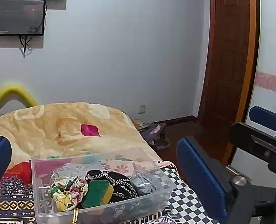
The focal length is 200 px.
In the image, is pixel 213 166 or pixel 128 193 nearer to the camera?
pixel 213 166

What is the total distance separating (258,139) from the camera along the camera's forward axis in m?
0.130

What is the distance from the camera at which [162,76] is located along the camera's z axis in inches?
86.00

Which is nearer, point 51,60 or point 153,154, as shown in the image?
point 153,154

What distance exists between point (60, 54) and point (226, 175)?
1.661 meters

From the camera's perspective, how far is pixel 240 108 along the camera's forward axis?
1387mm

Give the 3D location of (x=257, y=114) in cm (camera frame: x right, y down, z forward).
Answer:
(15.0, 0.9, 21.9)

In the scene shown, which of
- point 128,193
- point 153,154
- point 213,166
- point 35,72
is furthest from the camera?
point 35,72

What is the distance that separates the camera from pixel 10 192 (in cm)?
40.8

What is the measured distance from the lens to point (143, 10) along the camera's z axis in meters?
1.781

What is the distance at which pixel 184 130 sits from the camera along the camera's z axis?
2.427 meters

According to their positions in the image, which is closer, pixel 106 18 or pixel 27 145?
pixel 27 145

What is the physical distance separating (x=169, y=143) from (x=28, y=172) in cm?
157.8

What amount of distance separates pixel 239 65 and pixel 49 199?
2186 mm

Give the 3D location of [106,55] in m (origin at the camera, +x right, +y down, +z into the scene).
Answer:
(-0.277, -0.506, 1.747)

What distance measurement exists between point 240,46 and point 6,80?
232.0 cm

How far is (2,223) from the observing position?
274mm

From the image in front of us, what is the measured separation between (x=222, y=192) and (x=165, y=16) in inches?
84.40

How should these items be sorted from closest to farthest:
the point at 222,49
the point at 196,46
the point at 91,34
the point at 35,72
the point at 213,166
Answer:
1. the point at 213,166
2. the point at 35,72
3. the point at 91,34
4. the point at 222,49
5. the point at 196,46

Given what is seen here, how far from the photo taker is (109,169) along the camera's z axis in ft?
1.551

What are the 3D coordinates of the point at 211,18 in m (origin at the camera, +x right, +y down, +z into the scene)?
(0.959, -1.095, 2.196)

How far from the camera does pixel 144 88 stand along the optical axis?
2.102 m

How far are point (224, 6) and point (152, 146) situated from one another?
5.767 ft
